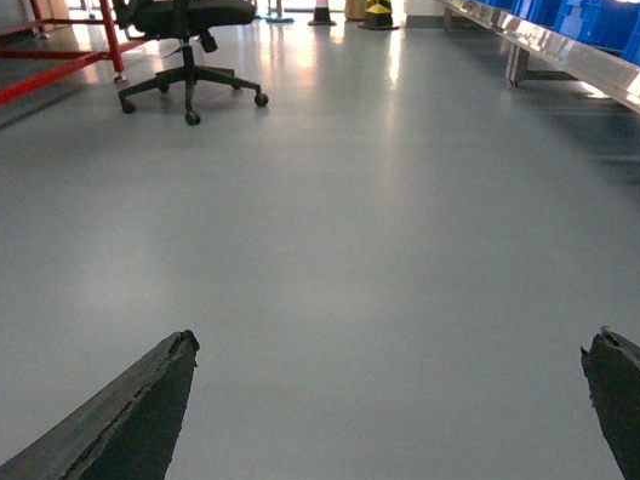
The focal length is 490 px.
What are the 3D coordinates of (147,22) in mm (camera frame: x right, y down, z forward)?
(-690, -872, 1971)

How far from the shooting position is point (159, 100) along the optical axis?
2427mm

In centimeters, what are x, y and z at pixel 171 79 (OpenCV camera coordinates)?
(-67.8, -73.6, 225.6)

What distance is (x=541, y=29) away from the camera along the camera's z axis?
73.66 inches

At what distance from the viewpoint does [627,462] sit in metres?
0.086

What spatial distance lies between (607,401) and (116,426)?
3.40 inches

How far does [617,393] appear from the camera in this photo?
8.6 centimetres

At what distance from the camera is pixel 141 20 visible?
197.6 cm

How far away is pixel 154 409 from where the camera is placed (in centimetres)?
8.6

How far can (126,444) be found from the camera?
79 mm

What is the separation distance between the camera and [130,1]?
6.384 feet

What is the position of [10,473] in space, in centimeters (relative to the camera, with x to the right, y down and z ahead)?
(-4.1, 3.1, 6.7)

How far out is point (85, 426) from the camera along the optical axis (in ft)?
0.245

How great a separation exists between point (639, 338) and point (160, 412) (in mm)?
1077
